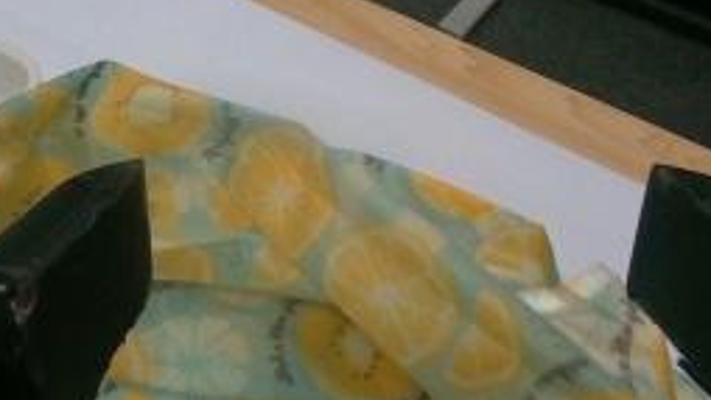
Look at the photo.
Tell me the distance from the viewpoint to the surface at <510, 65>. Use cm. 43 centimetres
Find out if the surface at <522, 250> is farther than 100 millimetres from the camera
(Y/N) Y
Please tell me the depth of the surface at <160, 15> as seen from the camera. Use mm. 368 millimetres
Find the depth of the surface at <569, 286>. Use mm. 210 millimetres
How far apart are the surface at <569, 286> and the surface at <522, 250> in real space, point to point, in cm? 4 centimetres
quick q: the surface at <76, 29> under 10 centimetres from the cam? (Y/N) N
